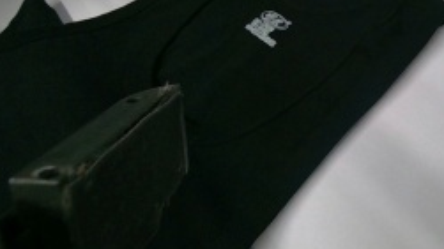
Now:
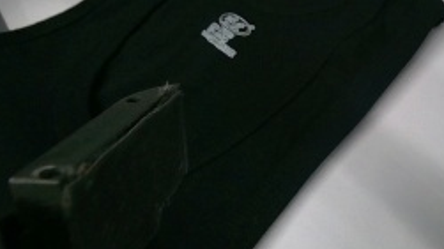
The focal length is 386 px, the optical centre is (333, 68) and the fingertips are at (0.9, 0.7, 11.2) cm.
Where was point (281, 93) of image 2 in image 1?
[315, 75]
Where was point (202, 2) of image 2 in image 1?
[246, 1]
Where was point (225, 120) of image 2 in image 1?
[268, 96]
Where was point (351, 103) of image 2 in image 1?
[371, 85]
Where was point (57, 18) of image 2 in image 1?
[118, 11]
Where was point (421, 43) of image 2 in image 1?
[429, 38]
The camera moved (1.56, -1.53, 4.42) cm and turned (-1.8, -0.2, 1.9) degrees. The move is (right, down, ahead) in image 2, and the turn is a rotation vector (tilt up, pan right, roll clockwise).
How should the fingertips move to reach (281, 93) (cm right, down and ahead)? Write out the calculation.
Same point in image 1: (315, 75)
Lens distortion: small
Without the rotation = (315, 75) rotated by (1.8, 0.2, -1.9) degrees = (316, 63)
Shift in x = 316 - 281 = 35 px
Pixels from centre = 316 - 333 = -17 px
Depth = (focal length × move right - pixels from centre × move ahead) / shift = (386 × 1.56 - (-17) × 4.42) / 35 = (602.16 - (-75.14)) / 35 = 677.3 / 35 = 19.4 cm
Right of the camera = (x - centre x) × depth / focal length = (281 - 333) × 19.4 / 386 = -2.6 cm
Down from the camera = (y - centre y) × depth / focal length = (93 - 68) × 19.4 / 386 = 1.3 cm
Offset = (right, down, depth) - fingertips = (-2.6, 1.3, 19.4) - (0.9, 0.7, 11.2) = (-3.5, 0.6, 8.2) cm
Between the fingers? no
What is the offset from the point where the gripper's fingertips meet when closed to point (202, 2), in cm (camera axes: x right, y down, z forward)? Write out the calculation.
Same point in image 1: (246, 1)
Lens distortion: small
Without the rotation = (246, 1) rotated by (1.8, 0.2, -1.9) degrees = (245, -9)
Shift in x = 245 - 202 = 43 px
Pixels from centre = 245 - 333 = -88 px
Depth = (focal length × move right - pixels from centre × move ahead) / shift = (386 × 1.56 - (-88) × 4.42) / 43 = (602.16 - (-388.96)) / 43 = 991.12 / 43 = 23.0 cm
Right of the camera = (x - centre x) × depth / focal length = (202 - 333) × 23.0 / 386 = -7.8 cm
Down from the camera = (y - centre y) × depth / focal length = (2 - 68) × 23.0 / 386 = -3.9 cm
Offset = (right, down, depth) - fingertips = (-7.8, -3.9, 23.0) - (0.9, 0.7, 11.2) = (-8.7, -4.6, 11.8) cm
Between the fingers? no
